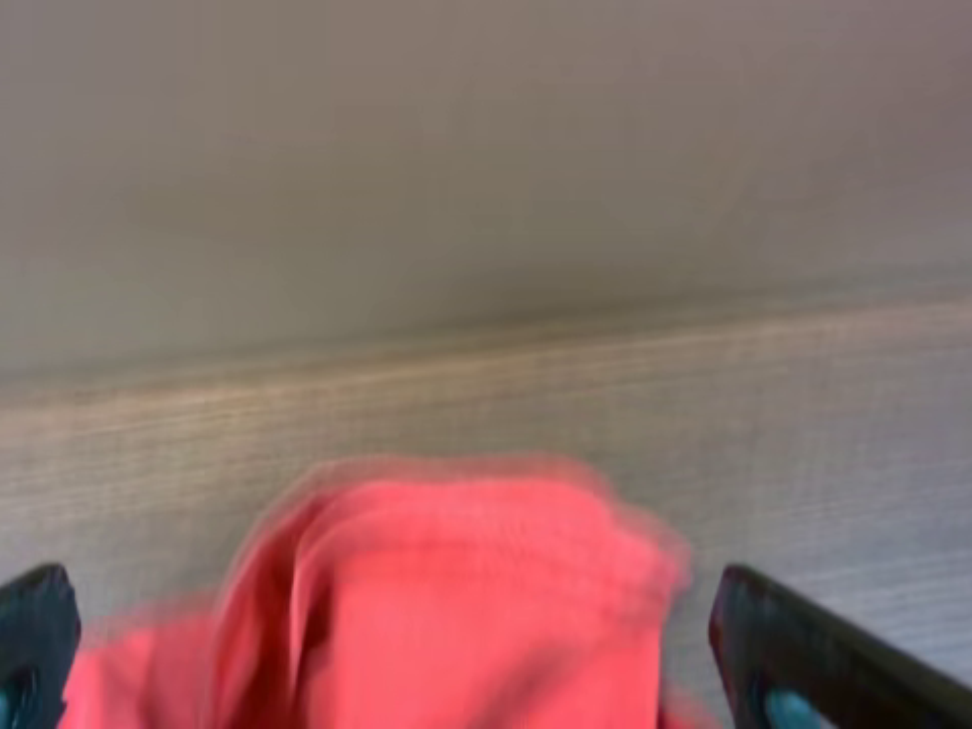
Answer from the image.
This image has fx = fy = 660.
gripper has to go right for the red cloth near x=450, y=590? yes
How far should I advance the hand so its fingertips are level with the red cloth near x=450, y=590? The red cloth near x=450, y=590 is 43 mm ahead.
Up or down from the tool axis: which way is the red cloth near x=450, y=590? Shift down.
